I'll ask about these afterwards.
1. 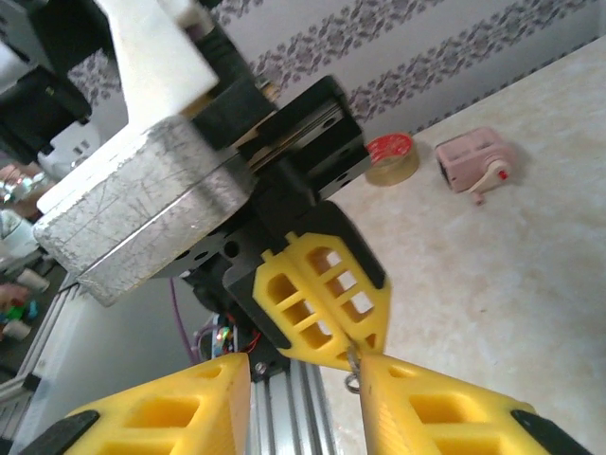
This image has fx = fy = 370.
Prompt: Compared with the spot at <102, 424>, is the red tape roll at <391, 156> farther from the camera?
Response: Yes.

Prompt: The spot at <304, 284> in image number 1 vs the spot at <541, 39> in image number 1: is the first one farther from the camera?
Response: No.

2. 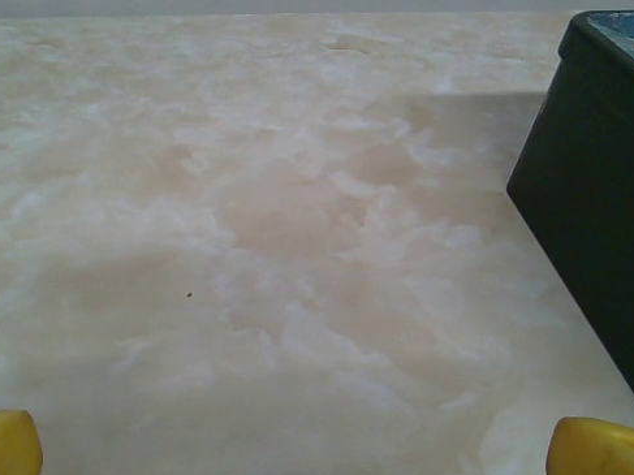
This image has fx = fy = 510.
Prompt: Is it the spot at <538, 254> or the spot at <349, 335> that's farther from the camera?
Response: The farther one is the spot at <538, 254>.

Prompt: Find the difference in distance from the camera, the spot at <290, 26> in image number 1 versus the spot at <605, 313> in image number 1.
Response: The spot at <290, 26> in image number 1 is farther by 26 cm.

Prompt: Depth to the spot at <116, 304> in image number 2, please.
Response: It's roughly 20 cm from the lens.

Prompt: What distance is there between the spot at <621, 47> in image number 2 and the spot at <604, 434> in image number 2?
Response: They're about 16 cm apart.

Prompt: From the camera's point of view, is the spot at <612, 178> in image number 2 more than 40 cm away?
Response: No.

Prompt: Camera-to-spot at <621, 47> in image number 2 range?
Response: About 19 cm from the camera.

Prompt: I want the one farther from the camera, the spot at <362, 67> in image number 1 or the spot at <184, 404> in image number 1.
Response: The spot at <362, 67> in image number 1 is further.

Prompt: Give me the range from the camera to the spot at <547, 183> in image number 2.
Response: That's 23 cm.

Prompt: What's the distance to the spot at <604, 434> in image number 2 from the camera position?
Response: Around 8 cm.

